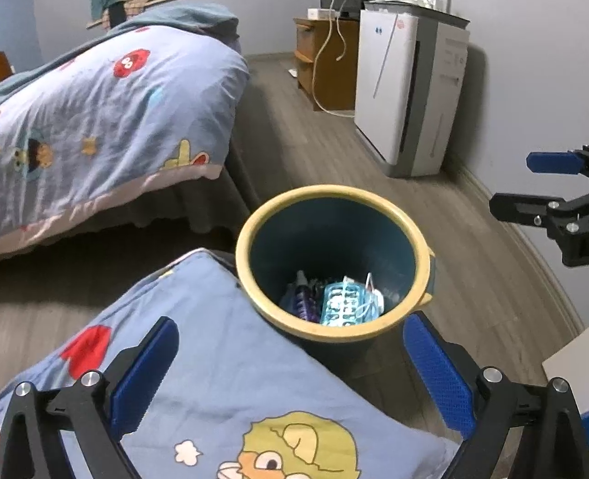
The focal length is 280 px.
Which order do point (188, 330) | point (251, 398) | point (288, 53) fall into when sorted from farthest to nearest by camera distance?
point (288, 53)
point (188, 330)
point (251, 398)

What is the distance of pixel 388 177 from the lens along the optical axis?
93.7cm

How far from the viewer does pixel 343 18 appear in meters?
1.04

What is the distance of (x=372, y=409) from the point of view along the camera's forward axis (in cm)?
24.7

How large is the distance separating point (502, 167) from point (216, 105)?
83.3 cm

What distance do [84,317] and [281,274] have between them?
0.54m

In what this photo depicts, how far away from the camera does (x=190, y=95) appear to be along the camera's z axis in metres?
0.35

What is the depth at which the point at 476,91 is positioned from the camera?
69.9cm

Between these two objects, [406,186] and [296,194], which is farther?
[406,186]

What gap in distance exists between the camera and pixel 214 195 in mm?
551

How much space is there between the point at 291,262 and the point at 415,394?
1.185ft

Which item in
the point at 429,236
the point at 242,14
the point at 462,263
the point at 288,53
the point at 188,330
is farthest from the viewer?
the point at 288,53

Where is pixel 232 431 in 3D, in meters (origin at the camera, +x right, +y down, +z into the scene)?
(-0.063, 0.196, 0.234)

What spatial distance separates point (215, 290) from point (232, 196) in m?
0.27

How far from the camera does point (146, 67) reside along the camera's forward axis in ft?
1.20

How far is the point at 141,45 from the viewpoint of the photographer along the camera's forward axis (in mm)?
388

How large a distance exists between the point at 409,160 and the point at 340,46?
696 millimetres

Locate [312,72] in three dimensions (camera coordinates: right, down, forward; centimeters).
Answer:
(9.1, -83.1, 122.7)

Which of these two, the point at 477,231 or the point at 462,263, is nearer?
the point at 462,263

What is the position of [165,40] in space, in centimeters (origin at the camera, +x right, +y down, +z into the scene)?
(-24.9, -38.5, 40.2)

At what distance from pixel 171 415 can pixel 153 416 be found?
23 millimetres

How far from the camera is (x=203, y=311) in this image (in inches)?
12.91
